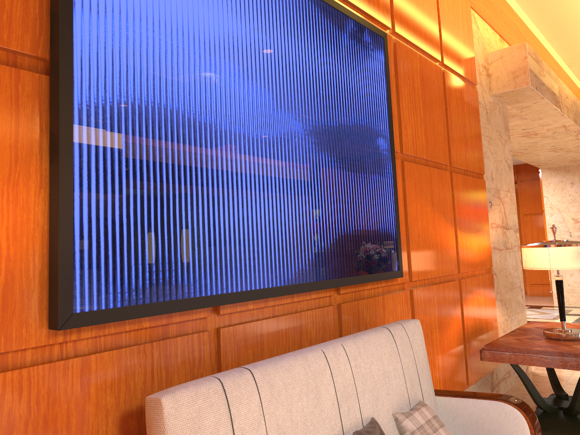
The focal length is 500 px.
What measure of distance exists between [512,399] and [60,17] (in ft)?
7.83

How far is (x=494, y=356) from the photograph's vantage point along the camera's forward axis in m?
3.37

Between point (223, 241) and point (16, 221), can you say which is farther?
point (223, 241)

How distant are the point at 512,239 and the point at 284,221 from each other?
3654 mm

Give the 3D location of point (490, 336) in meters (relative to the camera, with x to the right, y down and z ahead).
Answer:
(1.63, 1.13, 4.07)

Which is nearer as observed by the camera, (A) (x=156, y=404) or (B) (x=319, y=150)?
(A) (x=156, y=404)

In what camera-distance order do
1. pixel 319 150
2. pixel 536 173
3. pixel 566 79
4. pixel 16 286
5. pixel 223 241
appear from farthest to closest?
pixel 536 173, pixel 566 79, pixel 319 150, pixel 223 241, pixel 16 286

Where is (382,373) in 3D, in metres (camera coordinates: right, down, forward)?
(0.39, 0.75, 2.13)

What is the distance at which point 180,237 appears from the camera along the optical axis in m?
1.68

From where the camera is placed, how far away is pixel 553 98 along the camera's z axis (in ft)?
17.8

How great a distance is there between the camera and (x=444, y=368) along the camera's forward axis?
10.9 ft

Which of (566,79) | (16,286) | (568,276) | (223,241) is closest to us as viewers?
(16,286)

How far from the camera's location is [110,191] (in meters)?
1.49

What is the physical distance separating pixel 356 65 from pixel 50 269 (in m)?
1.91

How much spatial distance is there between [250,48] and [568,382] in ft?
14.3

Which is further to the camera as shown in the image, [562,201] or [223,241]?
[562,201]

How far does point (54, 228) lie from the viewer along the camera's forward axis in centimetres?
137

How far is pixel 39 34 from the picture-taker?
142 cm

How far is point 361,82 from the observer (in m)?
2.73

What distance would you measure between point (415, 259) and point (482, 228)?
1.33 meters

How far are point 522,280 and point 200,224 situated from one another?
4351 millimetres

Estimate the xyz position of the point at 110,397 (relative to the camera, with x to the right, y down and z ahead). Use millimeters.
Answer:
(-529, 590, 1482)

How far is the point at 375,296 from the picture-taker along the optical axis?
275 cm
